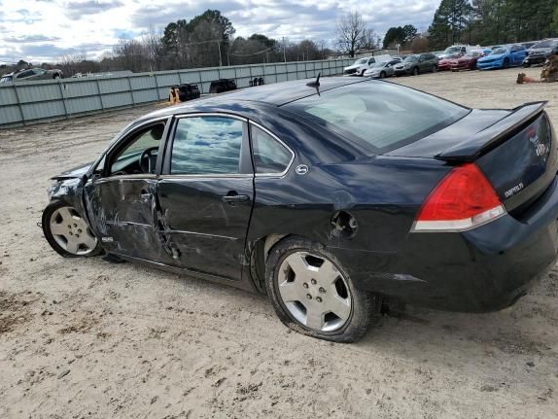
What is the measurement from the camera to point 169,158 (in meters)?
3.68

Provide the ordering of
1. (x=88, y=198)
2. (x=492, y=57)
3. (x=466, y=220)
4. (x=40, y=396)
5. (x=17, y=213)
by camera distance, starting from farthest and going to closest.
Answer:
(x=492, y=57) > (x=17, y=213) > (x=88, y=198) > (x=40, y=396) > (x=466, y=220)

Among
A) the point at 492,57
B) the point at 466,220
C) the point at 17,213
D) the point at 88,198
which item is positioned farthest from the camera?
the point at 492,57

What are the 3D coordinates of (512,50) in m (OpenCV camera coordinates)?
(15.76, -10.74, 32.16)

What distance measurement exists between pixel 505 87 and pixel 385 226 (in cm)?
1948

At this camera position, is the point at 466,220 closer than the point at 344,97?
Yes

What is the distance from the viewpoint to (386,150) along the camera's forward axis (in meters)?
2.80

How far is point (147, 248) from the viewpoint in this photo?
13.2ft

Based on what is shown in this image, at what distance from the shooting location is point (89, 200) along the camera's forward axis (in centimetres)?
446

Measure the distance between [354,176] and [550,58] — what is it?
20.6m

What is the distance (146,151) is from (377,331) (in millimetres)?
2502

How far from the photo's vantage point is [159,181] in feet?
12.2

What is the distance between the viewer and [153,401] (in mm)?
2766

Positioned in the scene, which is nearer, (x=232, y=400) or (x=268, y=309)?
(x=232, y=400)

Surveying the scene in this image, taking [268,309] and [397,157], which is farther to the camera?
[268,309]

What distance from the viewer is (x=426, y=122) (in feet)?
10.8

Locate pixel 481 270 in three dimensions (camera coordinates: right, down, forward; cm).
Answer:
(99, 30, 232)

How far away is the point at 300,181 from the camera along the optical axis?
2.85 metres

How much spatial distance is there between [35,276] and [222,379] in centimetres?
282

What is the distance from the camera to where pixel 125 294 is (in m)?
4.18

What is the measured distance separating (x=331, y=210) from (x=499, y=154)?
927 mm

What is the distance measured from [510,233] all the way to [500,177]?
0.30m

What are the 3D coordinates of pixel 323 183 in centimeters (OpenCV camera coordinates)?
(25, -15, 275)
